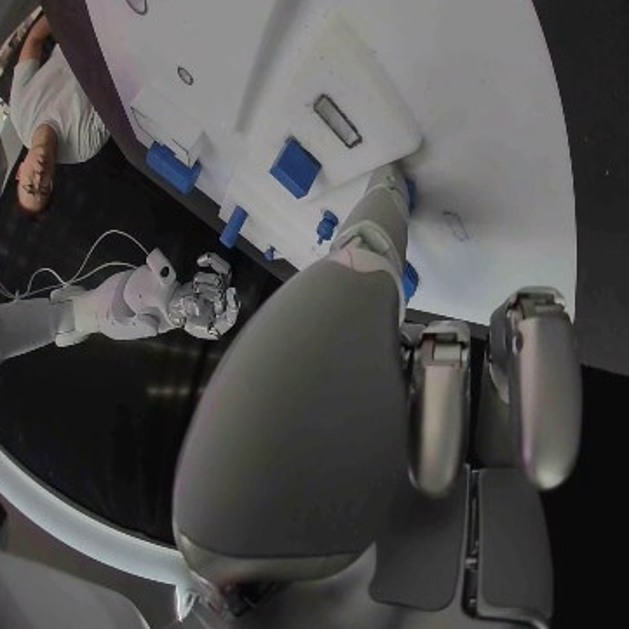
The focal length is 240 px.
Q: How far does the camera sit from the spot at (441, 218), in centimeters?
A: ~11.8 centimeters
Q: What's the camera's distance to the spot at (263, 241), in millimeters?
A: ~313 millimeters
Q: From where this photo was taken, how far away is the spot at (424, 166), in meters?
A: ~0.097 meters
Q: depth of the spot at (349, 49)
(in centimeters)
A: ~6.6 centimeters
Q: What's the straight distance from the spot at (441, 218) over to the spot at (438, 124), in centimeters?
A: ~5.2 centimeters
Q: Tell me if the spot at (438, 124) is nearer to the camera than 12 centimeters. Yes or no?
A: Yes
